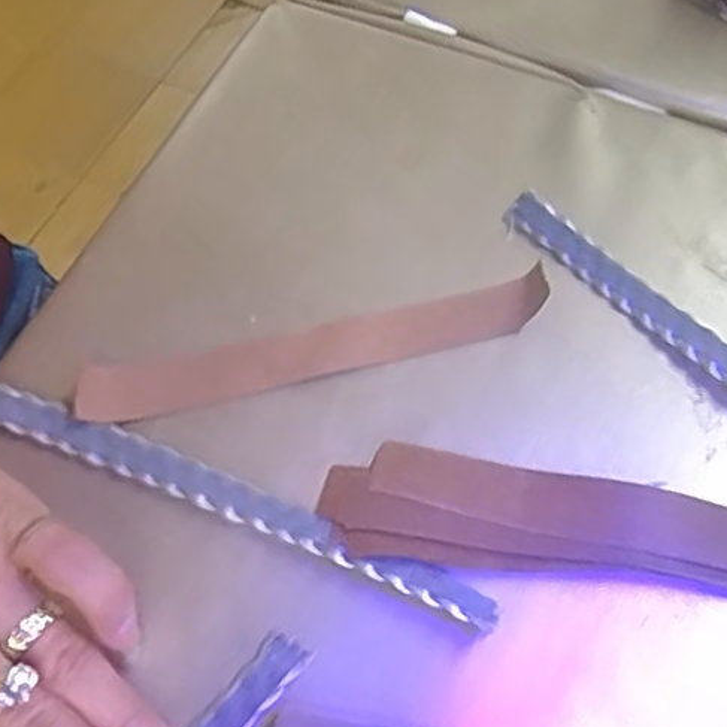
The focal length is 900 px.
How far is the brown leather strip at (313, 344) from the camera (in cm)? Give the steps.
Opposite edges: (72, 405), (548, 296)
Real size ≈ 16.1 cm
Size in the image = sqrt((548 - 72)^2 + (405 - 296)^2) = 488 px
Distance = focal length * real size / size in the image = 900 * 16.1 / 488 = 29.7 cm
